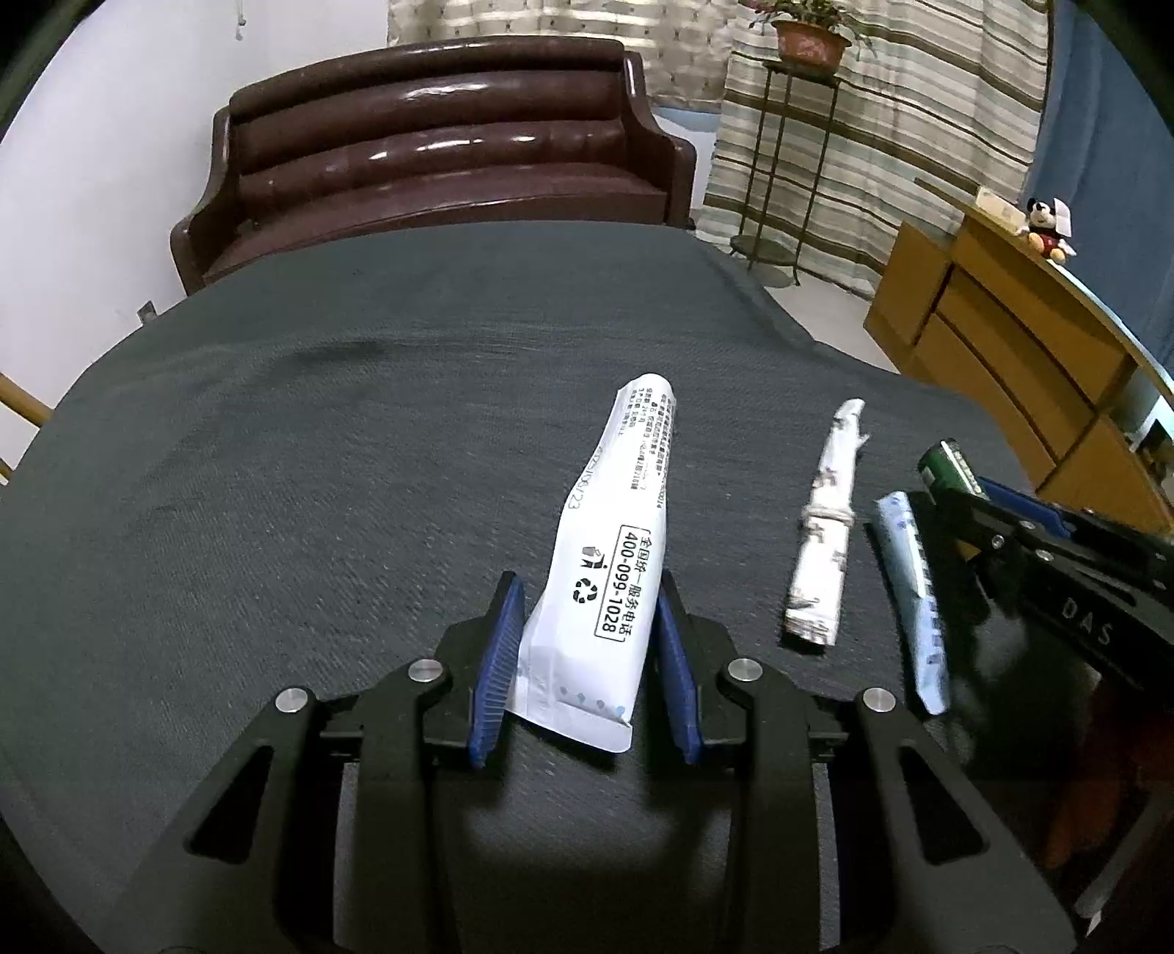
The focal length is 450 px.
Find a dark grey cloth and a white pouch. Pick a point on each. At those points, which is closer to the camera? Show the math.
Dark grey cloth: at (307, 472), depth ≈ 16.7 cm
White pouch: at (585, 641), depth ≈ 10.1 cm
Depths: 10.1 < 16.7
Closer to the camera: white pouch
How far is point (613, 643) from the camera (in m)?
0.100
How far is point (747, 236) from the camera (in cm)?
159.9
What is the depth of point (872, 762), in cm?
4.9
